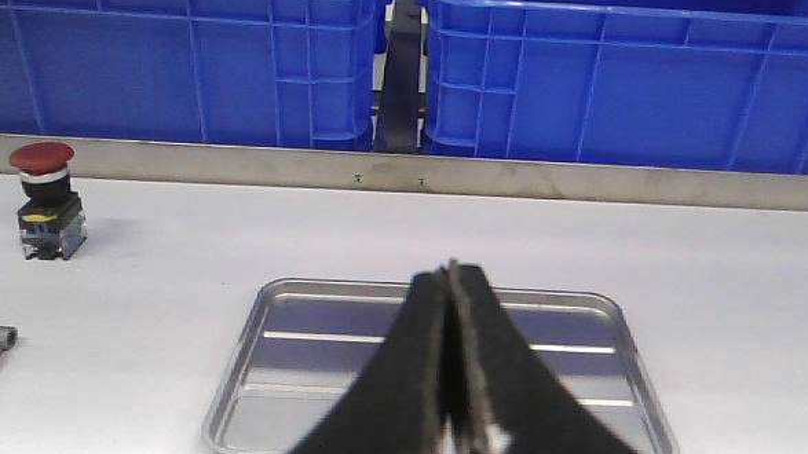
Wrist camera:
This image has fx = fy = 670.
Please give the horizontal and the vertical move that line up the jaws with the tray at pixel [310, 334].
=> 7.8 cm left, then 18.4 cm down
